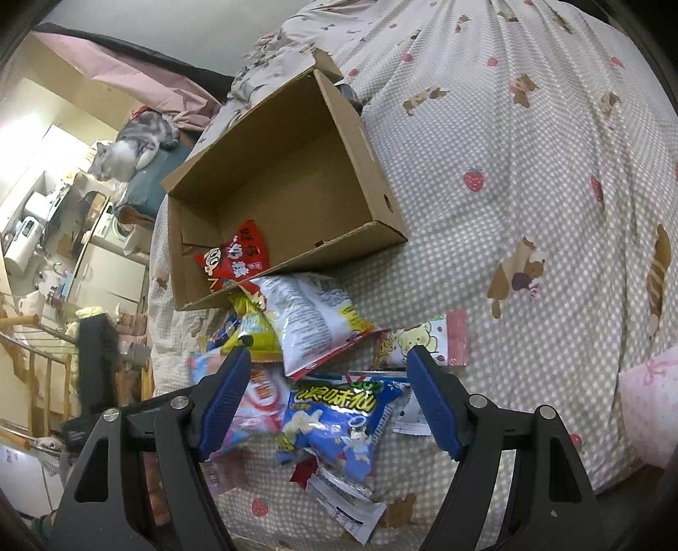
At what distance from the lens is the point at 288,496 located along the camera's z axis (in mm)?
195

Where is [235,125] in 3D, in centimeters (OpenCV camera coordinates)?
(-10.7, -18.0, 24.7)

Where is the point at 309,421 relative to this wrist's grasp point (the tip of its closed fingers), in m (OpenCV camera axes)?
(-0.015, 0.067, 0.044)

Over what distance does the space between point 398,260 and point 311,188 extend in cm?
15.3

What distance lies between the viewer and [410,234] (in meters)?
0.238

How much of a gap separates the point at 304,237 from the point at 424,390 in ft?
0.823

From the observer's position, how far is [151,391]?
1.176m

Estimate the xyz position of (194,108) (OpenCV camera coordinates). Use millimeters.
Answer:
(-565, -736, 816)

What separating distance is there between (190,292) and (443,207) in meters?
0.330

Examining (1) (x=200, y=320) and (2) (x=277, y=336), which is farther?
(1) (x=200, y=320)

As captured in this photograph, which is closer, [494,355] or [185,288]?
[494,355]

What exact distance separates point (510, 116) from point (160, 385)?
2.163 ft

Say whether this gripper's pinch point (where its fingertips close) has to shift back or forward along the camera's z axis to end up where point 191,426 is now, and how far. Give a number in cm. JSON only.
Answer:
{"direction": "back", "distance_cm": 6.5}

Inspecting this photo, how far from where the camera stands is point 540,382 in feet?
0.432

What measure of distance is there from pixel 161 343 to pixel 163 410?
509 mm

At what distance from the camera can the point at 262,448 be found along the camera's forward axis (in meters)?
0.244

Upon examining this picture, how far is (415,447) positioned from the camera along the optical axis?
6.48 inches

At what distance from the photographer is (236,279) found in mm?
311

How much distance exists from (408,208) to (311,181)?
133mm

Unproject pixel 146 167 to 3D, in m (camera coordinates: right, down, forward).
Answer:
(-0.520, -0.329, 0.561)

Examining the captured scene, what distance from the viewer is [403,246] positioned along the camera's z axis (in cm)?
23.6

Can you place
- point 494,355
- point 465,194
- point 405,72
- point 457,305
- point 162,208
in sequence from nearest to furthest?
point 494,355
point 457,305
point 465,194
point 405,72
point 162,208

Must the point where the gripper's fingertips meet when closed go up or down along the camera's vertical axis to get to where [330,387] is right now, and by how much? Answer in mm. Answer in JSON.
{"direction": "down", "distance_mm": 45}

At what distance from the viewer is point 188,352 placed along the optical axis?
39.7cm

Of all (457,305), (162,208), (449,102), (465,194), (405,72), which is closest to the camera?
(457,305)

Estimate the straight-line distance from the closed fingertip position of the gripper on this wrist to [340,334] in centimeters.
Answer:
6.4
